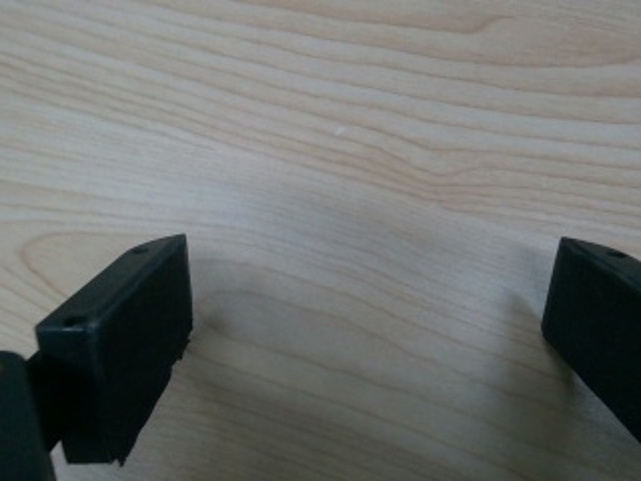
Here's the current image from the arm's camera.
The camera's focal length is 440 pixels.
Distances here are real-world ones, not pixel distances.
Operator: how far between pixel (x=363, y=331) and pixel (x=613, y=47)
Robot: ~12.9 cm
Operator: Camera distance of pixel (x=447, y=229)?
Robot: The camera is 11.4 cm from pixel (x=447, y=229).
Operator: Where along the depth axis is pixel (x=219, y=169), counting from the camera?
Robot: Roughly 12.5 cm from the viewpoint.
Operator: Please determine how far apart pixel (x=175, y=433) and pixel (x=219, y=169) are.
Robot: Roughly 7.0 cm.
